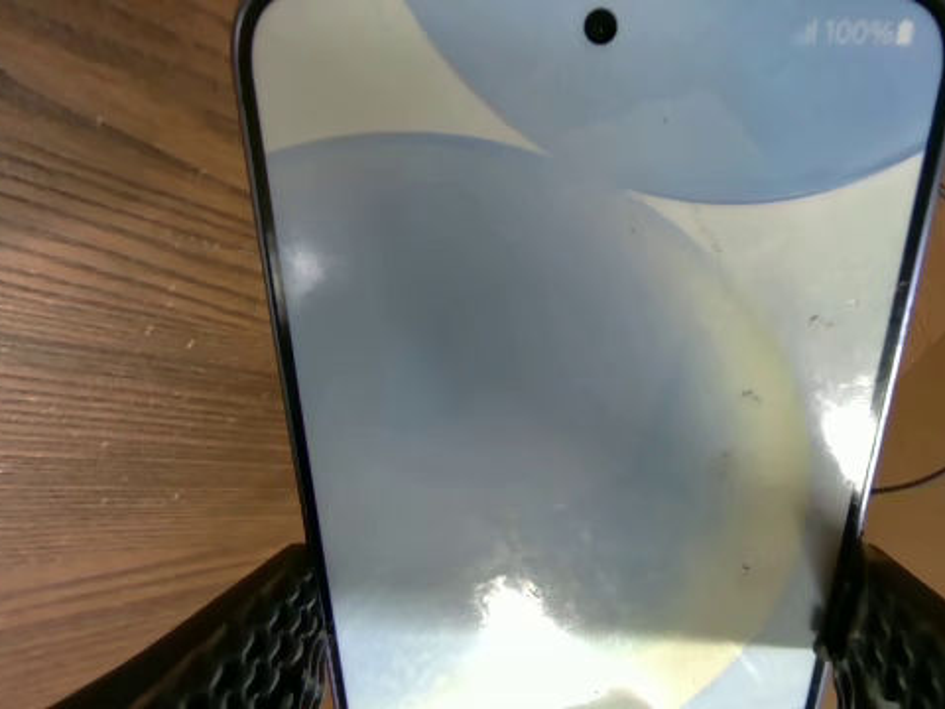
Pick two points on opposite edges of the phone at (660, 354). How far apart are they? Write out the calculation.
Physical span ≈ 7.7 cm
Edges: (280, 354), (898, 354)
Span in the image = 898 − 280 = 618 px
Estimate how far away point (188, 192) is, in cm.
16.2
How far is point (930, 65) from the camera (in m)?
0.066
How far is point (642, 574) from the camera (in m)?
0.091
